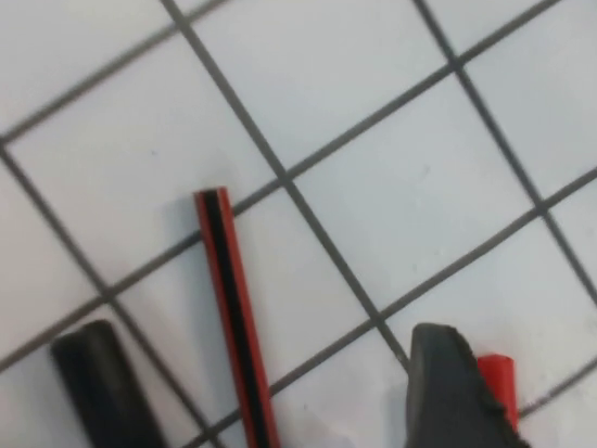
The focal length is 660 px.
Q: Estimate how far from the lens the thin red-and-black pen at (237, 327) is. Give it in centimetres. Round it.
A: ~15 cm.
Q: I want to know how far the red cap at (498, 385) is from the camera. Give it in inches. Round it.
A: ~6 in.
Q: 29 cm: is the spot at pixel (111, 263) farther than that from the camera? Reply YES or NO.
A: NO.
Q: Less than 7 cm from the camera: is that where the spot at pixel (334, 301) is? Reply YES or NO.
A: NO.
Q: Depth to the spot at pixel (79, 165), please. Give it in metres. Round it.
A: ~0.14 m.
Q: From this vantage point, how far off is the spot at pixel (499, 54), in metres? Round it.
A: ~0.15 m.
